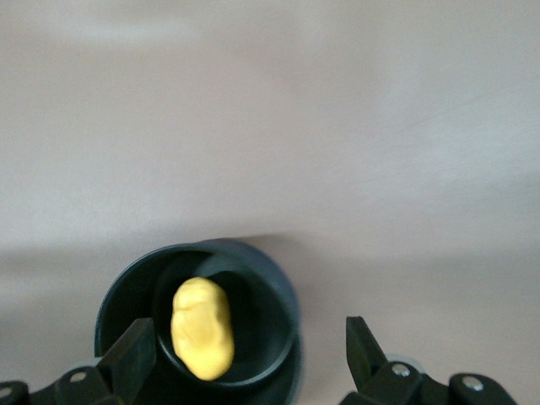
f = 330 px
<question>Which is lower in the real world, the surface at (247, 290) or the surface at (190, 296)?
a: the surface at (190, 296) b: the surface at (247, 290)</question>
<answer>b</answer>
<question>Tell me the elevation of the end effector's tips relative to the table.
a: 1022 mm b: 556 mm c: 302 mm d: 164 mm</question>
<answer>d</answer>
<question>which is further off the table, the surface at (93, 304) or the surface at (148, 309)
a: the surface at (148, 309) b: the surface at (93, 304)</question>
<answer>a</answer>
